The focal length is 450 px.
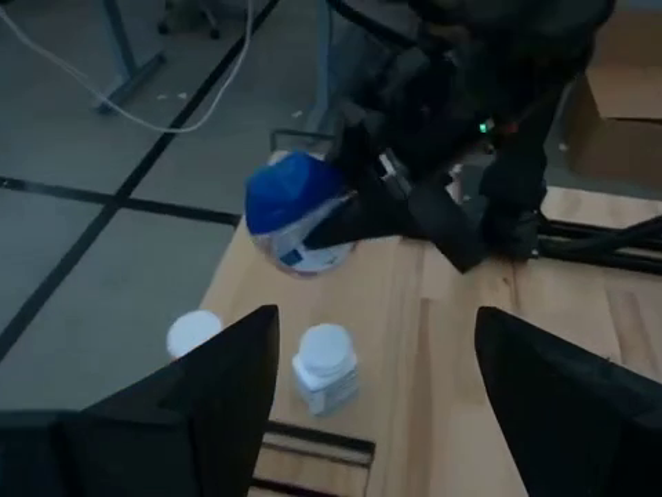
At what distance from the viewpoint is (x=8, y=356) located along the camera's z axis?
1524mm

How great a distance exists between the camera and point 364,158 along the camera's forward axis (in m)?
0.302

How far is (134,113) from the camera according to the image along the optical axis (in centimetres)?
254.0

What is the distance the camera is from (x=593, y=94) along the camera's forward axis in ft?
6.846

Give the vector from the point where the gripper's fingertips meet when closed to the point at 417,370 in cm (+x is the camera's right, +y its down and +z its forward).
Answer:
(10.0, 14.0, 47.2)

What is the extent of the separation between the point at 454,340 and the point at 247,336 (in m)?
0.568

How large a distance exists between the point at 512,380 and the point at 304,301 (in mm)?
394

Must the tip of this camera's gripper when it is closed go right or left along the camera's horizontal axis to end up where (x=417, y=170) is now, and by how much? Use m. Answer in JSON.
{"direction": "right", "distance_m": 0.039}

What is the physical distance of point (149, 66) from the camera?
281.5 cm

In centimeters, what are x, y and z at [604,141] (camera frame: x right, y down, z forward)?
(127.3, -49.7, 202.6)

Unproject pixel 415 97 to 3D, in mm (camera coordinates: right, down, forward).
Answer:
(46, -82, 242)

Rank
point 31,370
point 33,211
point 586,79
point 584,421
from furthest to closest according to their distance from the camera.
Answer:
point 586,79, point 33,211, point 31,370, point 584,421

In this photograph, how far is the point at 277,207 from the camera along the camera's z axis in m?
0.280

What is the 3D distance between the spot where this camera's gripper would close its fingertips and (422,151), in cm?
18.3

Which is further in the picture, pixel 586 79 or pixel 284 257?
pixel 586 79

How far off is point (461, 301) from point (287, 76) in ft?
8.348

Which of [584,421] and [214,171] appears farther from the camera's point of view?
[214,171]

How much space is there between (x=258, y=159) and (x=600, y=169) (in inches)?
66.47

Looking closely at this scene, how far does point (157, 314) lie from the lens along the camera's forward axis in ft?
5.388

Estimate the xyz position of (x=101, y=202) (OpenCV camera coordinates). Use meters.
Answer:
(-1.038, -0.209, 2.049)

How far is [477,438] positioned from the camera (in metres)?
0.522

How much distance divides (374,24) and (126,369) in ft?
4.990

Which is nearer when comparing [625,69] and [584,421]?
[584,421]

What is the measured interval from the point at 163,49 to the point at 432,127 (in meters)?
3.280

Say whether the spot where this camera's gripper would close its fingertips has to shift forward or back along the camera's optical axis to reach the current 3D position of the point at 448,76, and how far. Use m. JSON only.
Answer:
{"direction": "forward", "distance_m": 0.128}

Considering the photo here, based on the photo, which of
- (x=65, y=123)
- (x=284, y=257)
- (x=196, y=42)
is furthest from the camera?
(x=196, y=42)

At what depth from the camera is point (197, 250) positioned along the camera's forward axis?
6.084 feet
